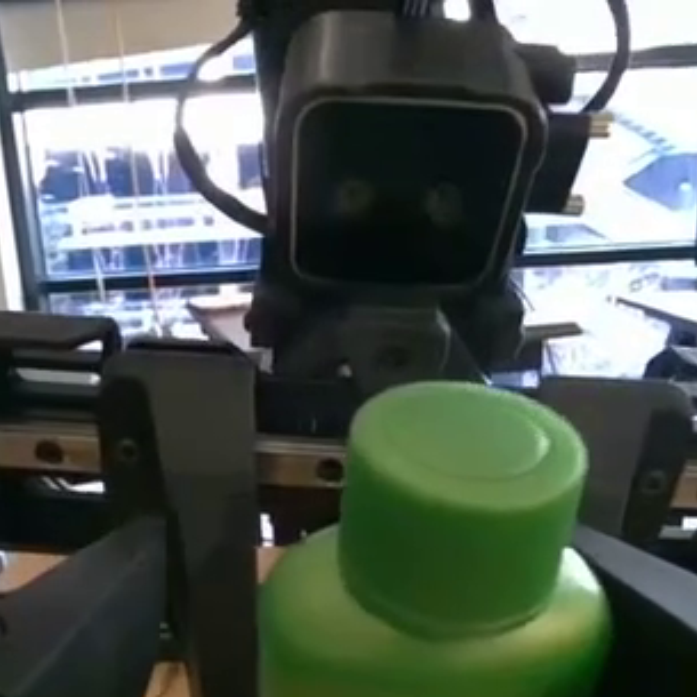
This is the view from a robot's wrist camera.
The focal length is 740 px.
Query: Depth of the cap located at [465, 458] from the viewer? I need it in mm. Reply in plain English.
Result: The distance from the camera to the cap located at [465, 458] is 64mm.
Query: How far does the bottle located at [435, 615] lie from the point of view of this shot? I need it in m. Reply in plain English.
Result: The bottle located at [435, 615] sits 0.065m from the camera.
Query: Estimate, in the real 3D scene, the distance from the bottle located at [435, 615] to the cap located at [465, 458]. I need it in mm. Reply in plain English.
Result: The actual distance between the bottle located at [435, 615] and the cap located at [465, 458] is close to 14mm.
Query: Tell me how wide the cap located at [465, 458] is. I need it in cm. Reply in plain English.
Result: The width across the cap located at [465, 458] works out to 2.0cm.
